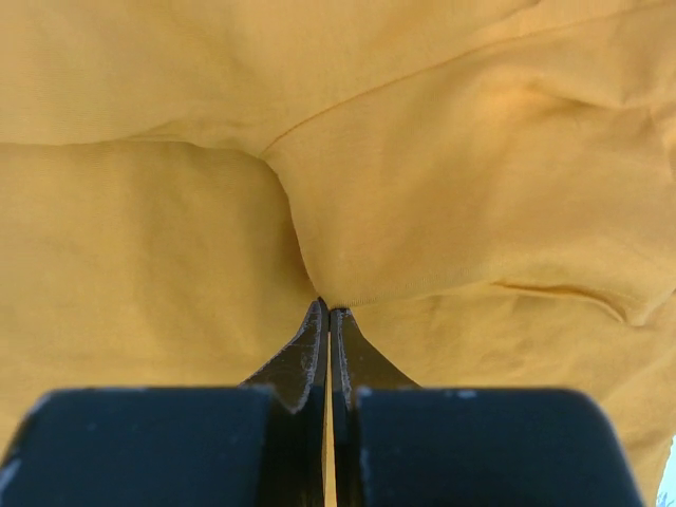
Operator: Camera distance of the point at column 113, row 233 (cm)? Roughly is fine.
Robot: I'd estimate 15 centimeters.
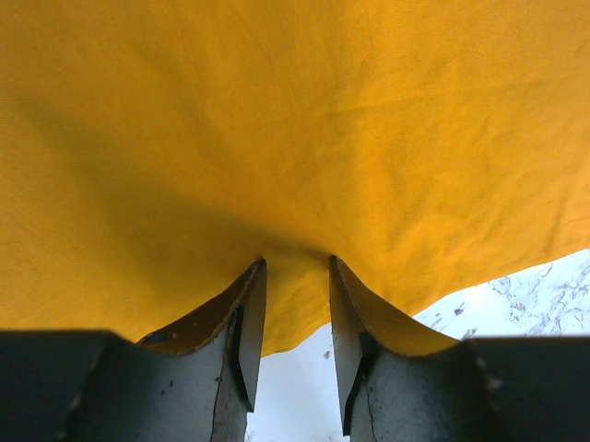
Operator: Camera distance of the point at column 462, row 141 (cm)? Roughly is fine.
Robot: I'd estimate 15 centimeters.
